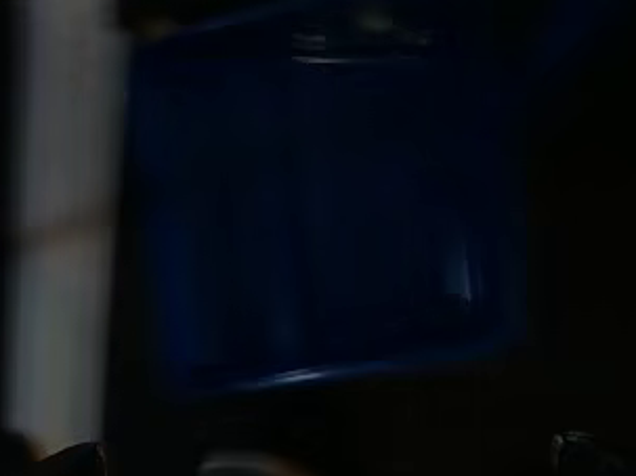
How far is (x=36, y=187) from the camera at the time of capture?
0.632m

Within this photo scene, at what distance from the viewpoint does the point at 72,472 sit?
0.090m

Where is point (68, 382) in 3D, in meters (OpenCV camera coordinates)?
(-0.183, 0.106, 0.605)

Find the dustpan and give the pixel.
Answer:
(311, 183)

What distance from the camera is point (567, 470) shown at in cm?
9.8

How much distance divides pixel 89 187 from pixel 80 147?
0.031m

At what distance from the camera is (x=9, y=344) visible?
0.610 m

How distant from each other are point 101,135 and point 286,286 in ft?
0.601

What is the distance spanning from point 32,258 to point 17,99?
0.127m

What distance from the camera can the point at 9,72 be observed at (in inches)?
25.94

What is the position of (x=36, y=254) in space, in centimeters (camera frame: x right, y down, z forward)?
(-21.1, 1.2, 62.7)

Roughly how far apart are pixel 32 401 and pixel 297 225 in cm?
23.2

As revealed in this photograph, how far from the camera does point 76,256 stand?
62.8 cm

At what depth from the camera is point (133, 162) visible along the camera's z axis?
0.622m

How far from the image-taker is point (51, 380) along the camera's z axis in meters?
0.609
